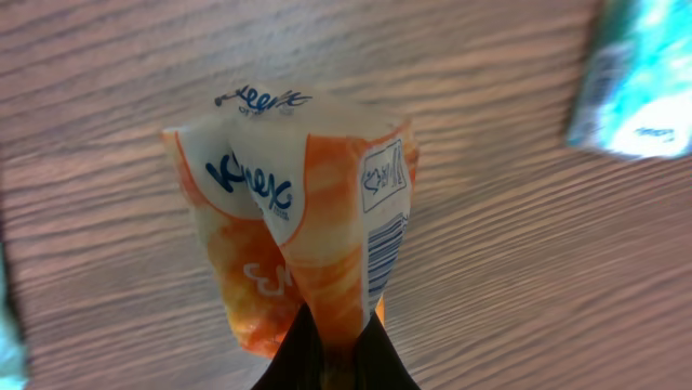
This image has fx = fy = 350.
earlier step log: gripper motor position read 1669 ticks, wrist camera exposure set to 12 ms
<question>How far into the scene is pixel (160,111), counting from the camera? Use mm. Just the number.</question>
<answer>156</answer>
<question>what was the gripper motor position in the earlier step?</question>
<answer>the gripper motor position was 1669 ticks.</answer>
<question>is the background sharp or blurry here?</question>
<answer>pretty blurry</answer>
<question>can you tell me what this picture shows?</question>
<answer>a close-up of a printed orange and white packet at the tips of a black gripper over a wood-grain surface, with teal items partly visible at the sides.</answer>
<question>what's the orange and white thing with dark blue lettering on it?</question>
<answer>a crumpled-looking wrapper or packet</answer>
